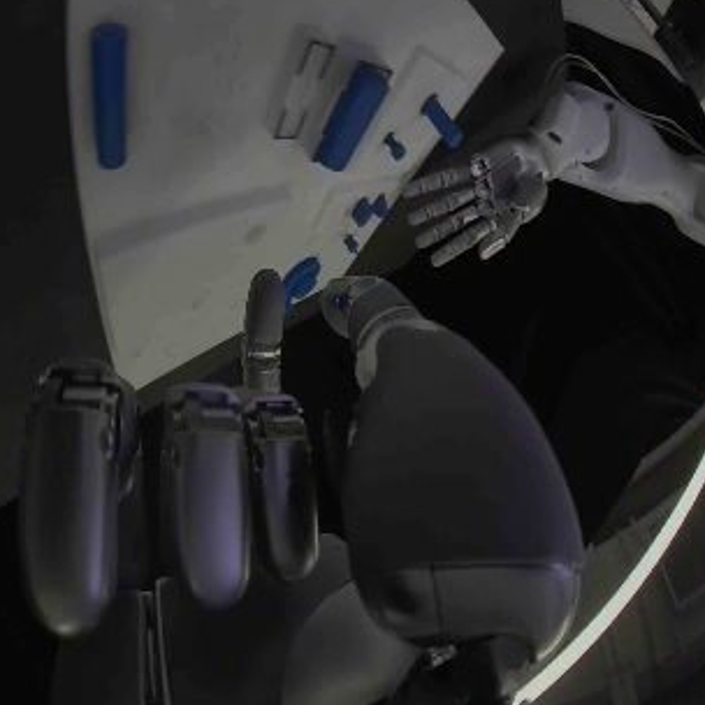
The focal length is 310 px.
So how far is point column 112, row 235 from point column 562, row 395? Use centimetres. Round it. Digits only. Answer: 110
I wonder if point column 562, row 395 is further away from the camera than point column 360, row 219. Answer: Yep
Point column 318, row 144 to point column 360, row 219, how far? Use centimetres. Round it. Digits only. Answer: 14
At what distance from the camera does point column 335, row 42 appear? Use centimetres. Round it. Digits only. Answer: 14
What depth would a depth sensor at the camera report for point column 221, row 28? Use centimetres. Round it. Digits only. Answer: 10
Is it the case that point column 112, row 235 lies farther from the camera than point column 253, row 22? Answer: Yep
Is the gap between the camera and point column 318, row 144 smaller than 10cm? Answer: Nope
